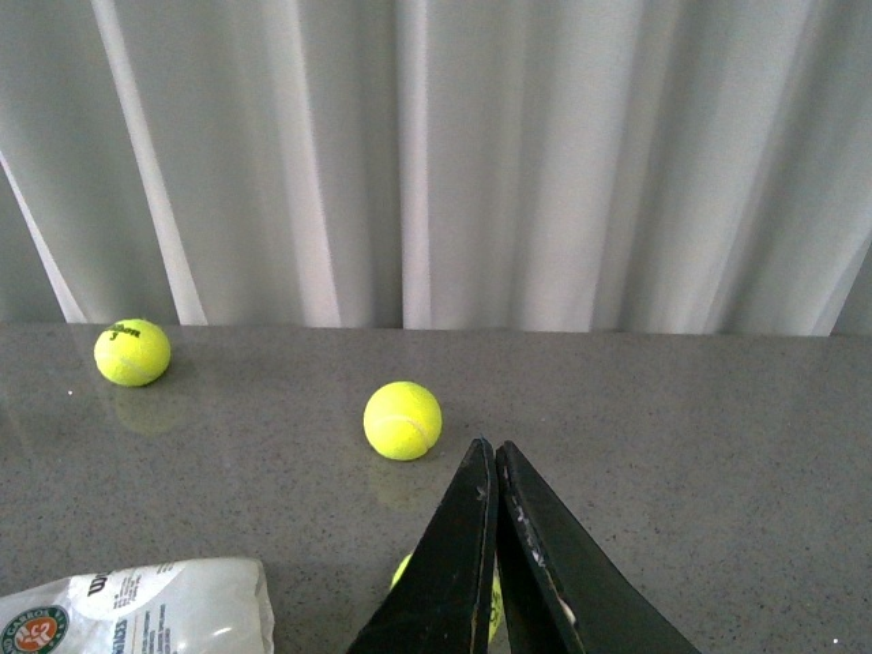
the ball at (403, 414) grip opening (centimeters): 7
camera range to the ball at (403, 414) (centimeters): 45
